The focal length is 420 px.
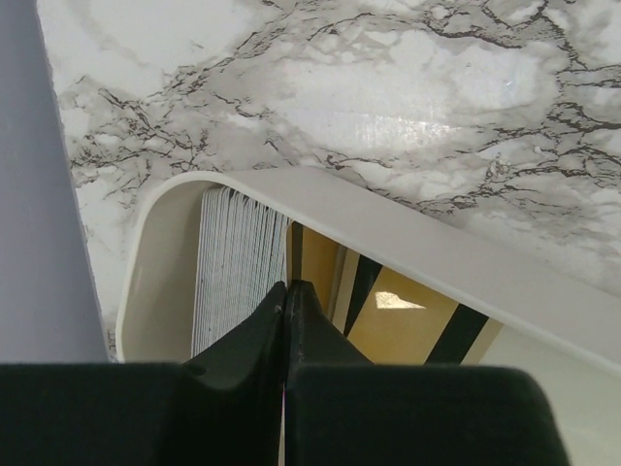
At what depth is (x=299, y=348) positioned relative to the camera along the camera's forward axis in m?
0.086

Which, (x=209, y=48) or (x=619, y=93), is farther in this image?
(x=209, y=48)

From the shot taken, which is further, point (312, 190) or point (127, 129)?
point (127, 129)

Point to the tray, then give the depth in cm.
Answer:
(478, 257), 15.0 cm

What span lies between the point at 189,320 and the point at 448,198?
0.409 ft

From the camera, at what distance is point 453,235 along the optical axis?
168mm

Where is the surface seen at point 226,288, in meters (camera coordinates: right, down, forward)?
(-0.034, 0.022, 0.168)

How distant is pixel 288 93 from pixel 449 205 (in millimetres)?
90

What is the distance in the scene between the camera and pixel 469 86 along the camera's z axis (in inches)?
6.65

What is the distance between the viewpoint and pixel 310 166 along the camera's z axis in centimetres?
20.1

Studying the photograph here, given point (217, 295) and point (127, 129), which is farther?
point (127, 129)

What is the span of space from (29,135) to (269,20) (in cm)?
19.3

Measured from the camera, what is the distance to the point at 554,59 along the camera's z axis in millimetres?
156

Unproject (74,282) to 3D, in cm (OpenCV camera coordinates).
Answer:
(-17.4, 3.6, 30.6)

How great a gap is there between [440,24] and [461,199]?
7.1 centimetres

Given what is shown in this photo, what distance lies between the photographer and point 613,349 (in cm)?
11.2

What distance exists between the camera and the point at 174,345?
0.588 ft

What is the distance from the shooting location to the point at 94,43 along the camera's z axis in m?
0.239
